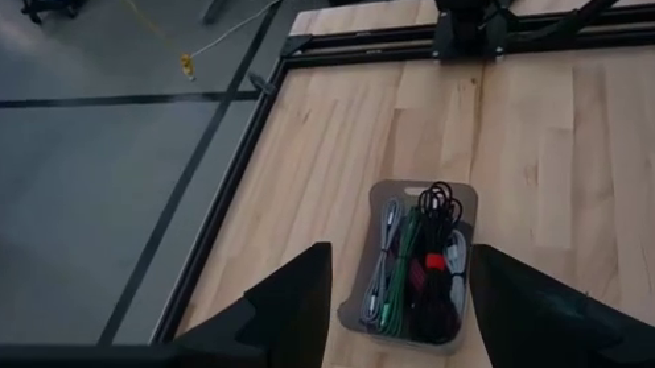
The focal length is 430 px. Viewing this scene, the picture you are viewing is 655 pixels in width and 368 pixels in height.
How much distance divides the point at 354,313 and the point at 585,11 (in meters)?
0.55

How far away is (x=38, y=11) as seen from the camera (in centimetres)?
380.5

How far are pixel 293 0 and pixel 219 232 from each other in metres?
2.42

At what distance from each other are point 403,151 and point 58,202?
234.8 cm

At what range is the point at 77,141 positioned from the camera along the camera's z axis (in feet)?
8.88

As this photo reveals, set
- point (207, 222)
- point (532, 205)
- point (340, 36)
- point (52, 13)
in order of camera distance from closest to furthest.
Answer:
point (532, 205), point (207, 222), point (340, 36), point (52, 13)

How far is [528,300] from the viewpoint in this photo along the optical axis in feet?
0.24

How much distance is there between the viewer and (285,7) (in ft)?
9.10

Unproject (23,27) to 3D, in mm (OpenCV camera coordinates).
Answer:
(-2624, -1362, 3973)

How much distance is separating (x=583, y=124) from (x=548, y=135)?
50 mm

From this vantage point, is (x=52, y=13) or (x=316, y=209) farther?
(x=52, y=13)

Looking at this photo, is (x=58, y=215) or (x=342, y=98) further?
(x=58, y=215)

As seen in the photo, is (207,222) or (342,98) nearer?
(207,222)

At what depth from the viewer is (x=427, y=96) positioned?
719 mm

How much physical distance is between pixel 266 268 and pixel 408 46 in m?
0.47

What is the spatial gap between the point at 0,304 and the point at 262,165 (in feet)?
6.75

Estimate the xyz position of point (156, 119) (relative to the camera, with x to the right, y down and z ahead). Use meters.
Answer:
(-0.972, -0.370, 2.557)

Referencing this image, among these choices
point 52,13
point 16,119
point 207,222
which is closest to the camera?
point 207,222

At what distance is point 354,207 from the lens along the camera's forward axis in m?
0.65

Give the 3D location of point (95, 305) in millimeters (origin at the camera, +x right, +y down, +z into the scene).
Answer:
(-988, 523, 1914)

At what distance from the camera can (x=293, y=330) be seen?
0.223ft

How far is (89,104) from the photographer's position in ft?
9.52

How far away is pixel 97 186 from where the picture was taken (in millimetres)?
2389
